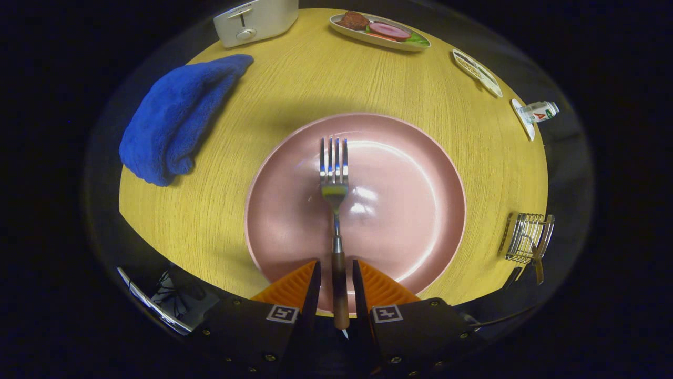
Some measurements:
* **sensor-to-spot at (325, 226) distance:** 14.9 centimetres
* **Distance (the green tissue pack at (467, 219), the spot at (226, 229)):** not in view
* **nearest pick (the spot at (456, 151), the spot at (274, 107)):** the spot at (274, 107)
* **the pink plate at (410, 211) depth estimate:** 15.8 centimetres
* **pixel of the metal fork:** (334, 178)
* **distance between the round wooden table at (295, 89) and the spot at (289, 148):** 10.3 centimetres
